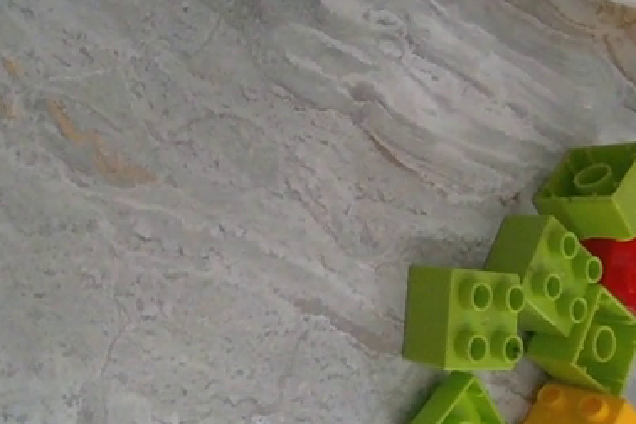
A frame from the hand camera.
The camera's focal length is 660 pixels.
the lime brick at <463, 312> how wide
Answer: 36 millimetres.
